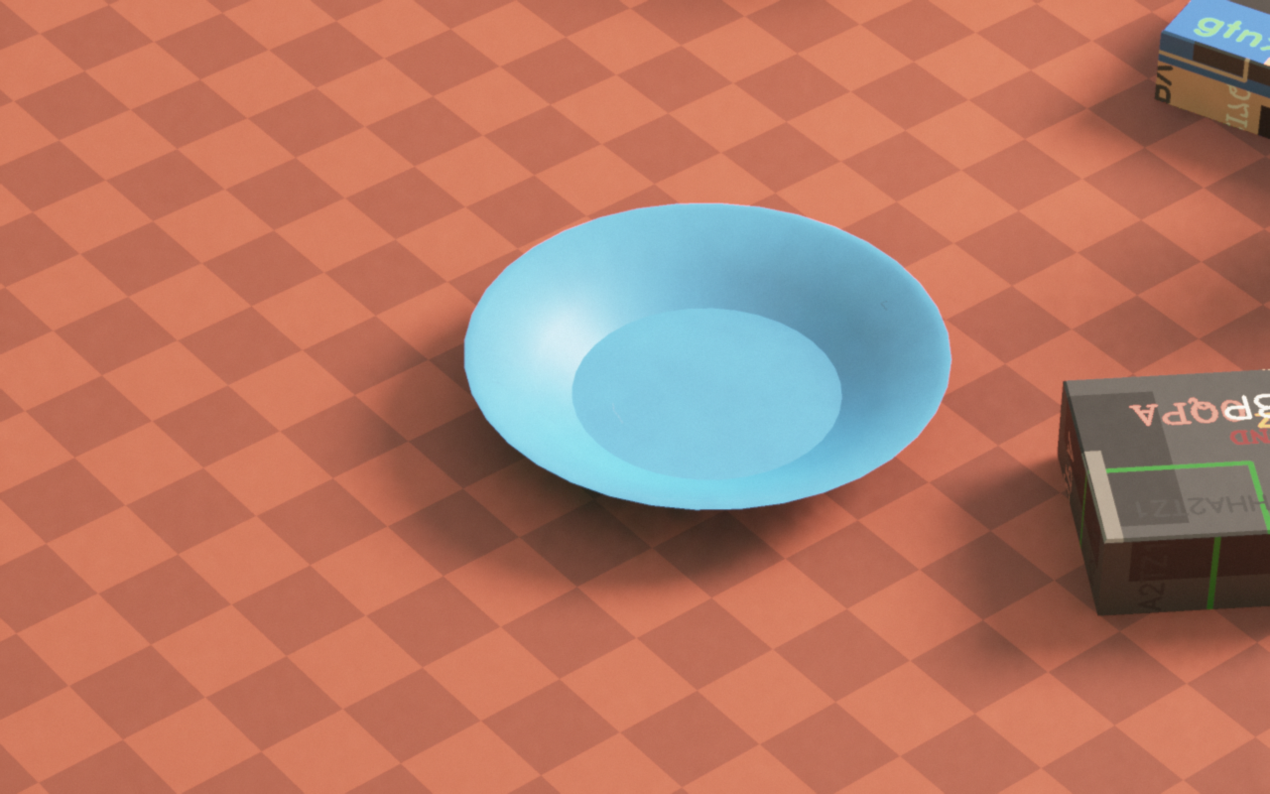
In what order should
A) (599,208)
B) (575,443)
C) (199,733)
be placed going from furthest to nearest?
(599,208) > (575,443) > (199,733)

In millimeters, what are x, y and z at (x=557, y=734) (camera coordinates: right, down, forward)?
(-22, 95, 1259)

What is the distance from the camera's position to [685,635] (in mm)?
1291

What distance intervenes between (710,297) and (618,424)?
0.217ft

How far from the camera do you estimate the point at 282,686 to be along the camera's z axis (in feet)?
4.180

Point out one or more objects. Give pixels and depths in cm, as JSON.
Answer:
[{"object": "plate", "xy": [707, 356], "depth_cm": 138.3}]

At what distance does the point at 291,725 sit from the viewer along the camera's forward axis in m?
1.262

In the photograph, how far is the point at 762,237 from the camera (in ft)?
4.621

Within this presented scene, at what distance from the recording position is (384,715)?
126.5cm

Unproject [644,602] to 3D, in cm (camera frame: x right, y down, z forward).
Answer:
(0.3, 6.0, 130.2)

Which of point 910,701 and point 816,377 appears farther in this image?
point 816,377

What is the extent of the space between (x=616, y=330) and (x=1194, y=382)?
0.182 meters

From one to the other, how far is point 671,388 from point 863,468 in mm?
81

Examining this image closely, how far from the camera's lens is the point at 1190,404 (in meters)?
1.325

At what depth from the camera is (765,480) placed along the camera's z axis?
1.330 m

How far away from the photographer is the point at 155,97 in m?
1.493

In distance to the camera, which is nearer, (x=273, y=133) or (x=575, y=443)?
(x=575, y=443)

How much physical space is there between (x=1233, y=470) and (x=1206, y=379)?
0.042 metres
